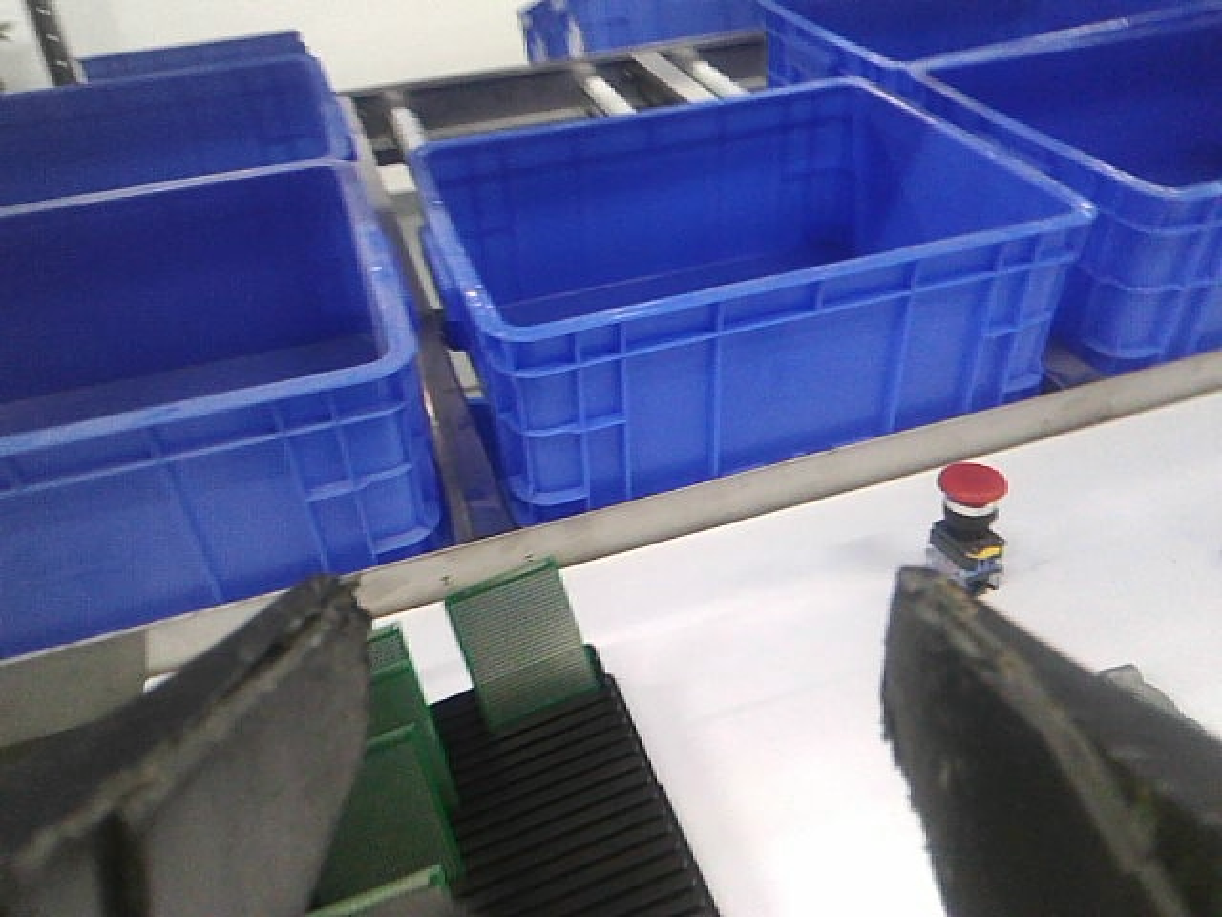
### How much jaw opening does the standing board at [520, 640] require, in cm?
5.8 cm

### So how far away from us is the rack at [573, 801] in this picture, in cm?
43.1 cm

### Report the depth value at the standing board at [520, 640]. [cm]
47.3 cm

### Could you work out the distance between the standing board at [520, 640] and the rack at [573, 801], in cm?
8.1 cm

